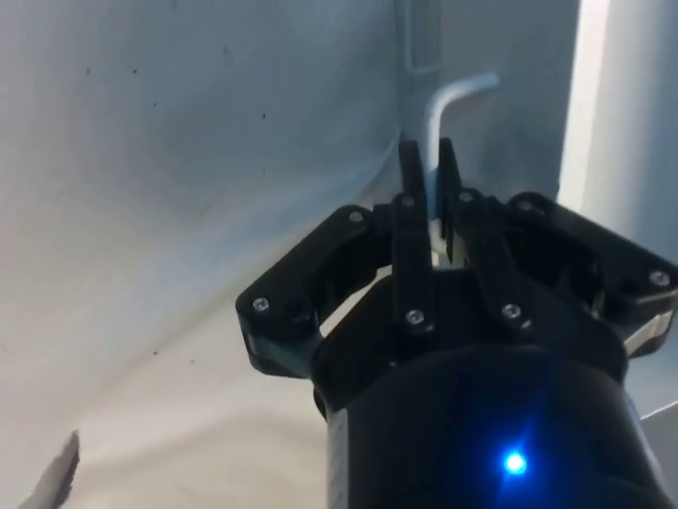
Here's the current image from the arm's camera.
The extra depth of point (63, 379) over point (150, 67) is 69 mm.
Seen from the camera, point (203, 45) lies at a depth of 442 mm.
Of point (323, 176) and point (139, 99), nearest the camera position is point (139, 99).
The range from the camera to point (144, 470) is 579 mm.
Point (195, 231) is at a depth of 500 mm.
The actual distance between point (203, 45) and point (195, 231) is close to 138 mm.
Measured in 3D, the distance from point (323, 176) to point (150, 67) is 163 mm.
